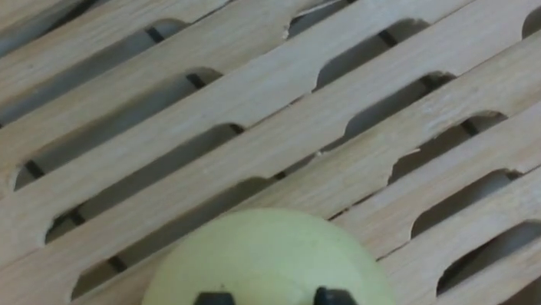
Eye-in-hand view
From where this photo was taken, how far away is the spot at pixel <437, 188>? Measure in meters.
Around 0.161 meters.
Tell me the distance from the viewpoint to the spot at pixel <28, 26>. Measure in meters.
The depth is 0.162 meters.
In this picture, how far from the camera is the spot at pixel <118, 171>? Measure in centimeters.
15.4 centimeters or so.
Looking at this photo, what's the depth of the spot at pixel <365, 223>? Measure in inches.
I'd say 6.3 inches.
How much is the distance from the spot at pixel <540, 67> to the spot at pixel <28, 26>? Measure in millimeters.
Somewhere around 121 millimeters.
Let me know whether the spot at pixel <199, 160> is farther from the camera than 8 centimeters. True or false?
True.
